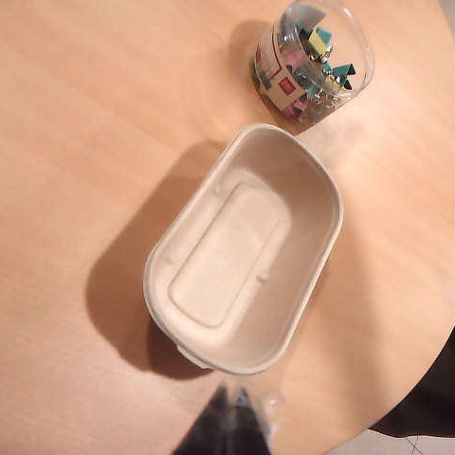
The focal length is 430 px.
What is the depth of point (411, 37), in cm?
57.5
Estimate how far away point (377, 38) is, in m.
0.53
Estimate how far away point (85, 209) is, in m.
0.29
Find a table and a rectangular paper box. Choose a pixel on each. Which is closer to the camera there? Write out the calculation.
Table: pixel (55, 142), depth ≈ 29.1 cm
Rectangular paper box: pixel (245, 246), depth ≈ 35.0 cm
Depths: 29.1 < 35.0
Answer: table
